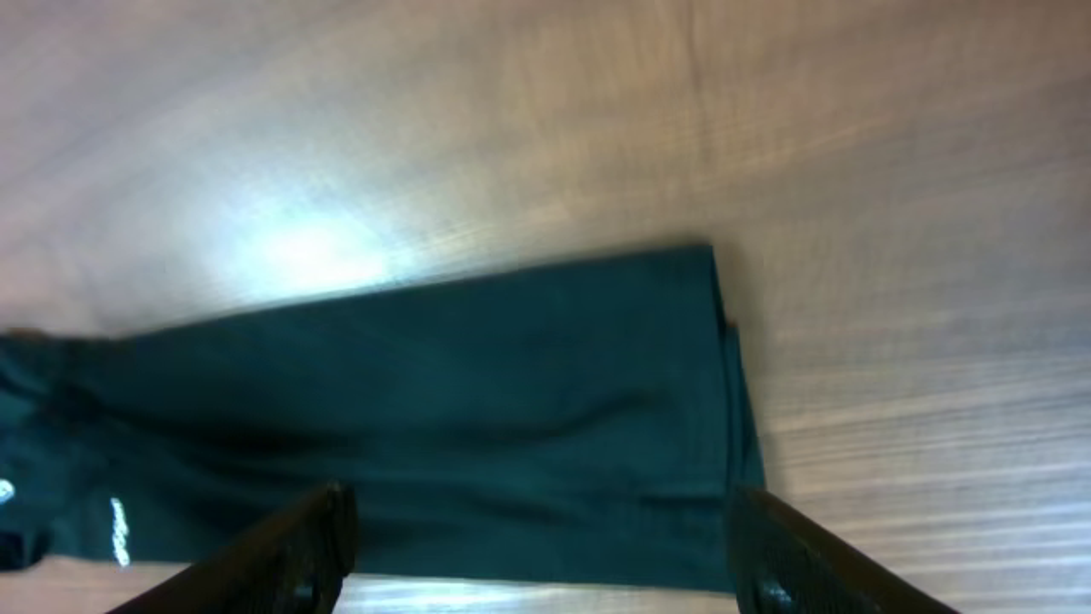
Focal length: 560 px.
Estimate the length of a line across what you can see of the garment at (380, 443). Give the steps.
Real span ≈ 16.9 cm
Endpoints: (380, 294), (380, 572)
Span in the image = 572 − 294 = 278 px
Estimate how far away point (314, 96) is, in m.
0.331
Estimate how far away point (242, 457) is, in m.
0.353
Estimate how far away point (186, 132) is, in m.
0.364
